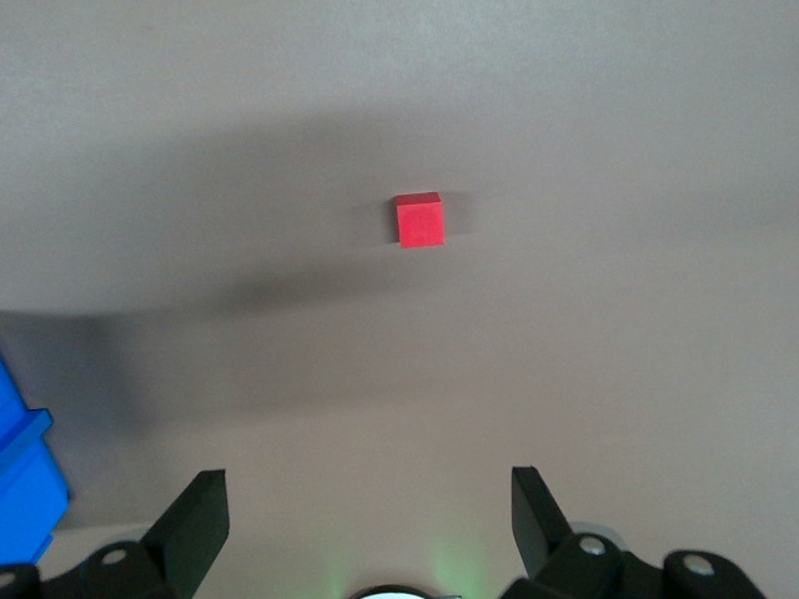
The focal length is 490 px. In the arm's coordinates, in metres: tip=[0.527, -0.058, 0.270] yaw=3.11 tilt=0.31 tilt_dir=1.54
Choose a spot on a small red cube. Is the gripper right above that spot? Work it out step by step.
Small red cube: pixel (420, 220)
Spot straight below the gripper: (385, 237)
Error right in the image ≈ 0.028 m
Error up in the image ≈ 0.023 m
Image right, in the arm's axes = (cos(yaw), sin(yaw)) = (cos(3.11), sin(3.11)) = (-1.000, 0.032)
Image up, in the arm's axes = (-sin(yaw), cos(yaw)) = (-0.032, -1.000)
Move = error right × image right + error up × image up = 0.028 × (-1.000, 0.032) + 0.023 × (-0.032, -1.000) = (-0.029, -0.022) m
Target = tip + move = (0.527, -0.058) + (-0.029, -0.022) = (0.498, -0.080) m
Distance to move = √((-0.029)² + (-0.022)²) = 0.036 m
Lined up (within 0.02 m)? 0.036 ≥ 0.02, so no
